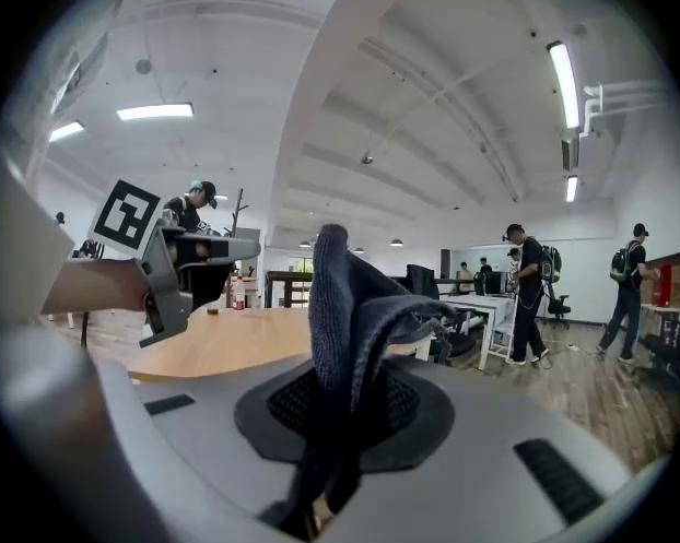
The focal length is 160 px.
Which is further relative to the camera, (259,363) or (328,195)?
(328,195)

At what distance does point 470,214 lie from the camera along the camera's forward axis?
14.214 feet

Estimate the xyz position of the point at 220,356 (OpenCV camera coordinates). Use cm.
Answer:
(-35.7, 25.3, 40.2)

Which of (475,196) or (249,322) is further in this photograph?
(475,196)

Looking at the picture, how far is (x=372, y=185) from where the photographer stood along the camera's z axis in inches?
169.15

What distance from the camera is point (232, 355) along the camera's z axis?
0.423 m

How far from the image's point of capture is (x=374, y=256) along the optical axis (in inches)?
270.83

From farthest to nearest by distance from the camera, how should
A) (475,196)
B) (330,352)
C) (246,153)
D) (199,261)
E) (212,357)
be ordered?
(475,196)
(246,153)
(212,357)
(199,261)
(330,352)

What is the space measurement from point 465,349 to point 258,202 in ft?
20.584

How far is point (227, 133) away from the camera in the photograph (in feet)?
7.855

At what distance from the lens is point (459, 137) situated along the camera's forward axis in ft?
6.598

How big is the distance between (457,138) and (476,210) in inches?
123.15

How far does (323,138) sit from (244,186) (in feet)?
10.126

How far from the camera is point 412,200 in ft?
15.860

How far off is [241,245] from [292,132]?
1.462m

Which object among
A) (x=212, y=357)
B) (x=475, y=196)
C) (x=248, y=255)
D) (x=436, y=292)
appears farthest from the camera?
(x=475, y=196)

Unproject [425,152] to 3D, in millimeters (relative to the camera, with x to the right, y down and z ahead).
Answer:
(1746, -2460, 2714)

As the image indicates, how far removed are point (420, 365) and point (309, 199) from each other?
5.645 meters

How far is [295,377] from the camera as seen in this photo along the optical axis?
2.75 inches

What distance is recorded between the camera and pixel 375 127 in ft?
7.331

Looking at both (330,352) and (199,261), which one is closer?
(330,352)

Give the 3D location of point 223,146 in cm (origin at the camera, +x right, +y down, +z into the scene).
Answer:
(-262.9, -276.6, 274.3)

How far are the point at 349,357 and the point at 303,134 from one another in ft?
5.351
